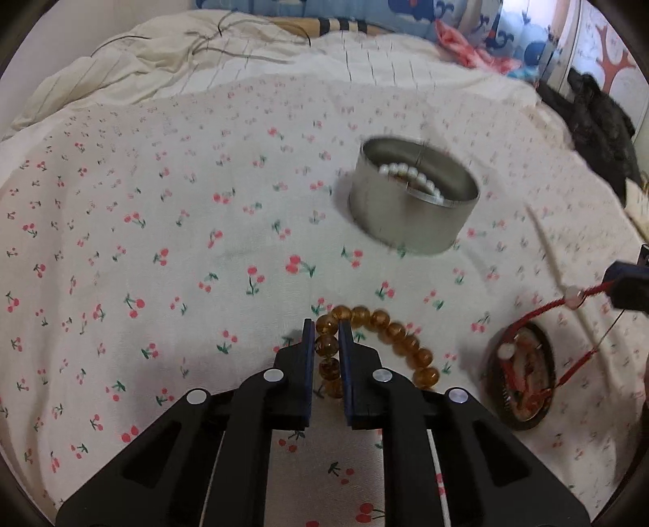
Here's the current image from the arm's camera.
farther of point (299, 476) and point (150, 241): point (150, 241)
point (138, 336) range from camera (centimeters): 11.7
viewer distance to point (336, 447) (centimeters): 10.0
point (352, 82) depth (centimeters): 38.2
